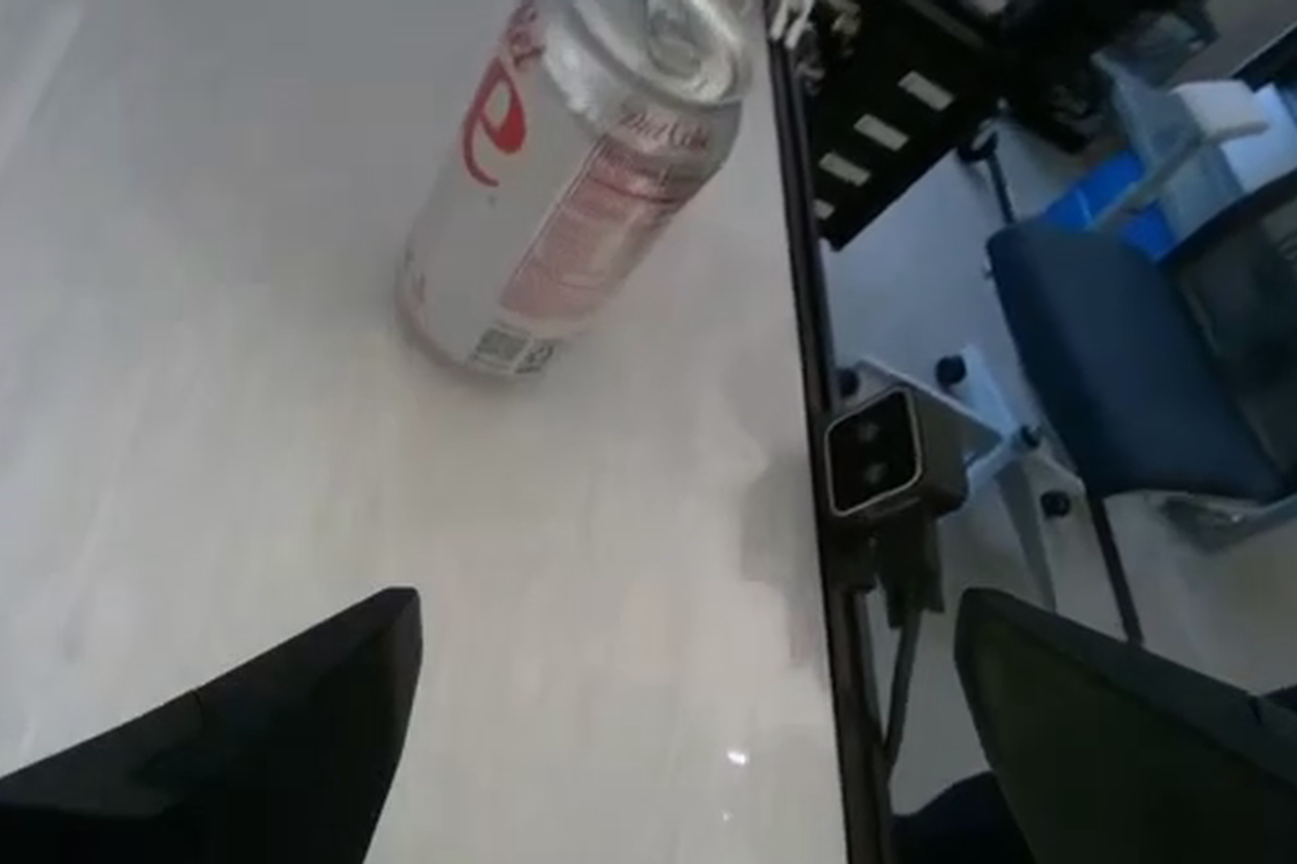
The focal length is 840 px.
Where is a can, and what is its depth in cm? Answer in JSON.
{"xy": [608, 99], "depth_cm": 19.6}
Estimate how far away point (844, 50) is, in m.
0.616
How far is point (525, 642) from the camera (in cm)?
25.2
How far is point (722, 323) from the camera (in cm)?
36.0
